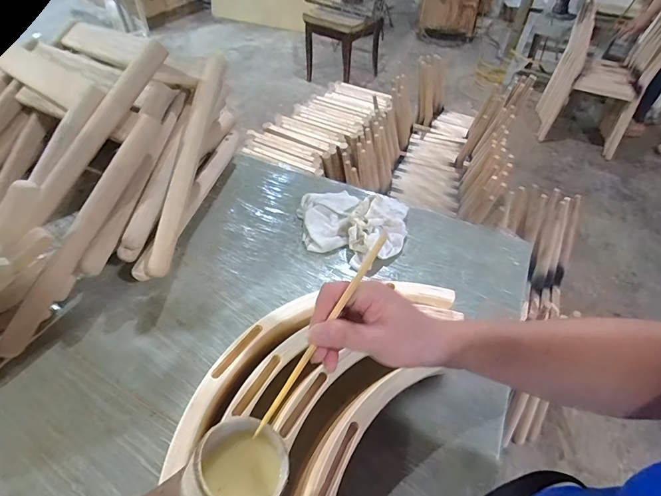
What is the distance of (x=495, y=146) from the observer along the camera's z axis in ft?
4.04

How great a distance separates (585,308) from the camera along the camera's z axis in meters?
1.54

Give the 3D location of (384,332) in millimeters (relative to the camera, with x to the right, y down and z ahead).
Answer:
(42, 67, 293)

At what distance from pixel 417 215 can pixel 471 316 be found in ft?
0.84

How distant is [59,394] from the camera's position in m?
0.53

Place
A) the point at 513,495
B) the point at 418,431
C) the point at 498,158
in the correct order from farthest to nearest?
the point at 498,158
the point at 418,431
the point at 513,495

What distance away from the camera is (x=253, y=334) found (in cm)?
50.7

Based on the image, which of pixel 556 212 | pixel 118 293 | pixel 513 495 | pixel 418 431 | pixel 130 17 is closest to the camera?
pixel 513 495

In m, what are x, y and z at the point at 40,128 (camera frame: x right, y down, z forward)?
(-0.594, -0.244, 0.762)

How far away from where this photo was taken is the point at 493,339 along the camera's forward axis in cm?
31.2

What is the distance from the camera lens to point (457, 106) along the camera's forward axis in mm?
2596

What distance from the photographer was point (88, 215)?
593 mm

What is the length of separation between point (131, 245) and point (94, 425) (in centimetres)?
26.5

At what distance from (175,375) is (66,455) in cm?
15.5

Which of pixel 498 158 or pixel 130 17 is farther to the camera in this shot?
pixel 130 17

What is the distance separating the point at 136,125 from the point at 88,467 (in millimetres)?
507

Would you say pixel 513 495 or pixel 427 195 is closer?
pixel 513 495

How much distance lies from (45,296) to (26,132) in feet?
1.26

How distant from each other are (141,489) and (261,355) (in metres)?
0.21

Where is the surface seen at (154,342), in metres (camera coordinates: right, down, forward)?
(-0.278, 0.150, 0.589)

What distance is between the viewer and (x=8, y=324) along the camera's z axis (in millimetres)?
566

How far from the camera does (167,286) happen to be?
65.9 centimetres

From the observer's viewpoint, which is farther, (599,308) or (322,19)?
(322,19)
